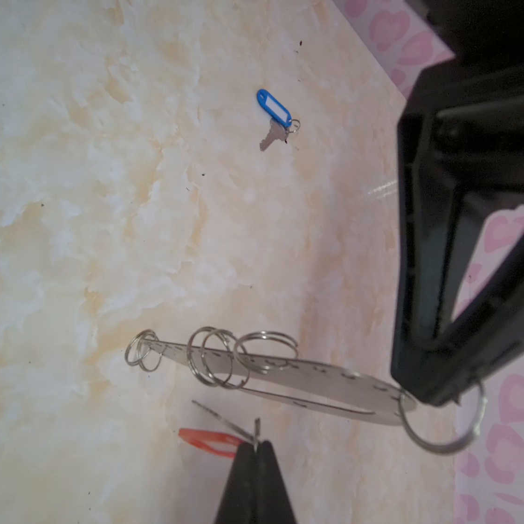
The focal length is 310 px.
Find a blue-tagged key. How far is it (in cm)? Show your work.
Position in the image: (269, 103)
Opposite edges: (257, 92), (291, 124)
Size in pixels = sqrt((291 - 257)^2 + (124 - 92)^2) = 47 px
Real size: about 4.8 cm
Depth = focal length * real size / size in pixels = 310 * 4.8 / 47 = 31.7 cm
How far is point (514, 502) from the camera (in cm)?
43.1
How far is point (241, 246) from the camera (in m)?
0.294
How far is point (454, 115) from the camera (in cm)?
8.4
